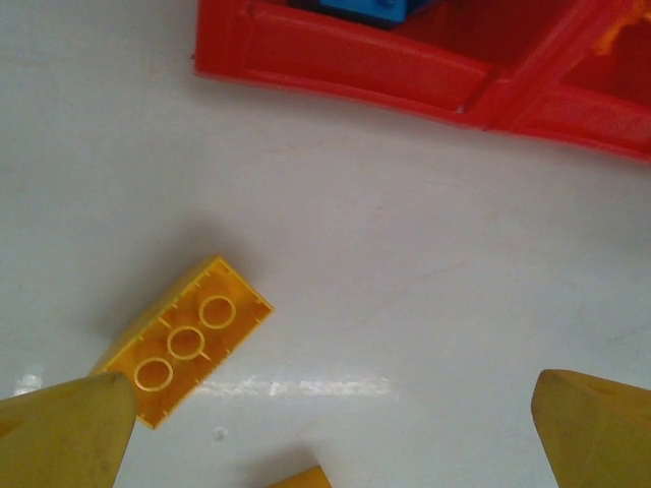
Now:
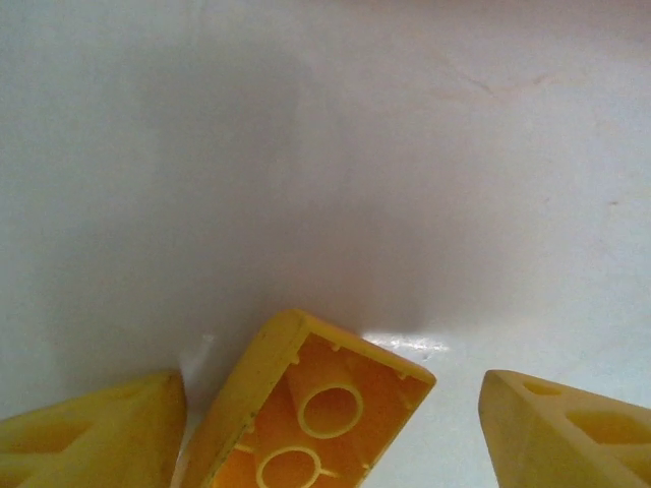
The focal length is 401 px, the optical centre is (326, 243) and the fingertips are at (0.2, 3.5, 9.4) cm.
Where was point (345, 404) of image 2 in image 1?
[225, 310]
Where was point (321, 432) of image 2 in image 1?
[209, 323]
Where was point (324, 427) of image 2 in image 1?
[212, 321]
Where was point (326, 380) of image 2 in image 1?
[219, 293]
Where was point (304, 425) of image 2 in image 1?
[202, 315]
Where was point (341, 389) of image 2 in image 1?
[225, 301]
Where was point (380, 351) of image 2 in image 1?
[249, 284]
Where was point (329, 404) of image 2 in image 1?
[217, 307]
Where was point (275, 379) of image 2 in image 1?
[194, 282]
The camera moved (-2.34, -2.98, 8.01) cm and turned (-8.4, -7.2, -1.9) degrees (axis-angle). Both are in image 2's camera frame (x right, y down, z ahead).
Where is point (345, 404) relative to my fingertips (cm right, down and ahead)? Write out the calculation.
Same point in image 1: (225, 310)
Lens distortion: small
Without the rotation = (225, 310) rotated by (8.4, 7.2, 1.9) degrees = (277, 247)
Disparity in y = 247 − 404 = -157 px
Pixels from centre = 247 − 243 = 4 px
Depth = (focal length × move down − pixels from centre × move ahead) / disparity = (401 × (-2.98) − 4 × 8.01) / (-157) = (-1194.98 − 32.04) / (-157) = -1227.02 / (-157) = 7.8 cm
Right of the camera = (x − centre x) × depth / focal length = (345 − 326) × 7.8 / 401 = 0.4 cm
Down from the camera = (y − centre y) × depth / focal length = (404 − 243) × 7.8 / 401 = 3.1 cm
From the fingertips = (right, down, depth) − fingertips = (0.4, 3.1, 7.8) − (0.2, 3.5, 9.4) = (0.2, -0.4, -1.6) cm
If I closed now, would that point be between the fingertips? yes
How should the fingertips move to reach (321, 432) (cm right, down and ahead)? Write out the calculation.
Same point in image 1: (209, 323)
Lens distortion: small
Without the rotation = (209, 323) rotated by (8.4, 7.2, 1.9) degrees = (262, 259)
Disparity in y = 259 − 432 = -173 px
Pixels from centre = 259 − 243 = 16 px
Depth = (focal length × move down − pixels from centre × move ahead) / disparity = (401 × (-2.98) − 16 × 8.01) / (-173) = (-1194.98 − 128.16) / (-173) = -1323.14 / (-173) = 7.6 cm
Right of the camera = (x − centre x) × depth / focal length = (321 − 326) × 7.6 / 401 = -0.1 cm
Down from the camera = (y − centre y) × depth / focal length = (432 − 243) × 7.6 / 401 = 3.6 cm
From the fingertips = (right, down, depth) − fingertips = (-0.1, 3.6, 7.6) − (0.2, 3.5, 9.4) = (-0.3, 0.1, -1.8) cm
If I closed now, would that point be between the fingertips? yes
